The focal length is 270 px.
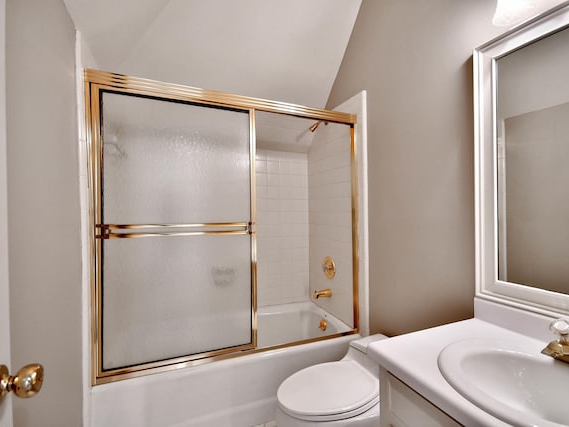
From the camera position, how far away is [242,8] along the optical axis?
170cm

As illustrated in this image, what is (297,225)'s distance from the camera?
8.86 ft

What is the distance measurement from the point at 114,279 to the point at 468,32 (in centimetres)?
196

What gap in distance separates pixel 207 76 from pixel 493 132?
174 cm

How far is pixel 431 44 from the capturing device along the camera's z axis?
1.30 metres

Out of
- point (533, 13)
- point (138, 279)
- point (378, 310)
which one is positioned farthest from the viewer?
point (378, 310)

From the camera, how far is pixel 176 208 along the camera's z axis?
58.0 inches

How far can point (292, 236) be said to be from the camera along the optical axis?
268 centimetres

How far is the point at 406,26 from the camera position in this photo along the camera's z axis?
4.76ft

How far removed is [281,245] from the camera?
2.65 meters

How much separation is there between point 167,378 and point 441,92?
1.95m

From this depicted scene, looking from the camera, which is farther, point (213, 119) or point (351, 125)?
point (351, 125)

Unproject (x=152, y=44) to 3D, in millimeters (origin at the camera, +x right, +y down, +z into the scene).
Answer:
(-797, -1025, 1669)

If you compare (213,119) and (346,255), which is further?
(346,255)

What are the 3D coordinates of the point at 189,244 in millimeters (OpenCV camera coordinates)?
(-517, 170, 1499)

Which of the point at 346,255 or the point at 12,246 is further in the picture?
the point at 346,255

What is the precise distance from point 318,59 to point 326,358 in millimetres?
2113

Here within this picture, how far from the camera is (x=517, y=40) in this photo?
941 millimetres

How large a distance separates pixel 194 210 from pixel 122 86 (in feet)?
2.27

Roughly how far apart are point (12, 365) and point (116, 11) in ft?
4.78

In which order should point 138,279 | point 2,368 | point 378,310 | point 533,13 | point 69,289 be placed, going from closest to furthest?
point 2,368 < point 533,13 < point 69,289 < point 138,279 < point 378,310

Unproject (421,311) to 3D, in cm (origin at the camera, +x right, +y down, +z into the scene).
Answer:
(71, 51, 137)

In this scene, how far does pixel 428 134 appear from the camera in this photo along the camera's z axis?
1.33 m
